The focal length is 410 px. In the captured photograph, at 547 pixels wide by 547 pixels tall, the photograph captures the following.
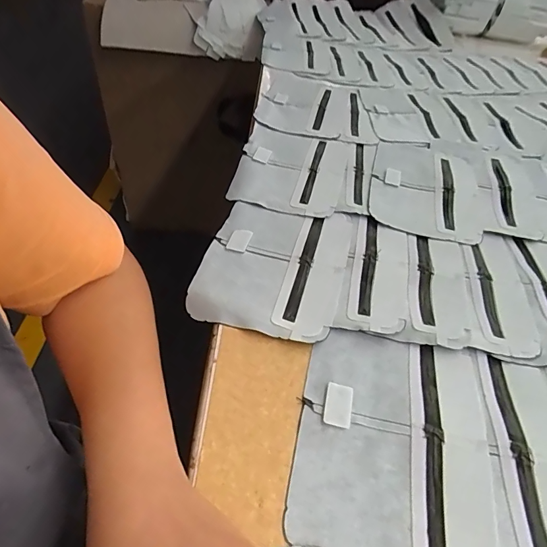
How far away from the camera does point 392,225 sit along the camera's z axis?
44.1 centimetres

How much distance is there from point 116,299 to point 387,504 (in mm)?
233

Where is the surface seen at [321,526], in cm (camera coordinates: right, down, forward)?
(2.9, 15.3, 24.6)

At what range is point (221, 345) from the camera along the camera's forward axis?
1.058ft

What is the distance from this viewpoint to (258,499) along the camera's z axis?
0.252m

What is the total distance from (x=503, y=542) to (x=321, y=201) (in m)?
0.333

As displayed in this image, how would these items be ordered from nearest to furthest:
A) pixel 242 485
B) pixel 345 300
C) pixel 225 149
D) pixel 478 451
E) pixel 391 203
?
pixel 242 485 < pixel 478 451 < pixel 345 300 < pixel 391 203 < pixel 225 149

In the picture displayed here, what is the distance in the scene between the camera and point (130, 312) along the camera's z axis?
30.4cm

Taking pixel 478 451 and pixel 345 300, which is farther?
pixel 345 300

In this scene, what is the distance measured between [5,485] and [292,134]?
49.5cm

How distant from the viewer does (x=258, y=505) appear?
248 millimetres

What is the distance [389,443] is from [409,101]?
1.882 ft

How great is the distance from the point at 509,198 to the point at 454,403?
315 mm

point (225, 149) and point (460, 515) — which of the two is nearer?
point (460, 515)

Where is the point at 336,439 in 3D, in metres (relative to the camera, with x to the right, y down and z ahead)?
(0.044, 0.115, 0.282)

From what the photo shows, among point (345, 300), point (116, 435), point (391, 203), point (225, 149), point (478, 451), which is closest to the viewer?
point (116, 435)

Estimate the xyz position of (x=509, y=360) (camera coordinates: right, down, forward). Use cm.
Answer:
(19.8, 7.3, 34.0)

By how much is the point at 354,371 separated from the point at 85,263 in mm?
215

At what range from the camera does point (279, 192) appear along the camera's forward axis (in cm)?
46.7

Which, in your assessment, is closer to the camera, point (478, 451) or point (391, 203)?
point (478, 451)

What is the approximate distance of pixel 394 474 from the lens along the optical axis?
0.886 feet

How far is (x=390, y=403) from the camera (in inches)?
11.84

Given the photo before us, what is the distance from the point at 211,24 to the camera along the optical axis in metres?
0.921
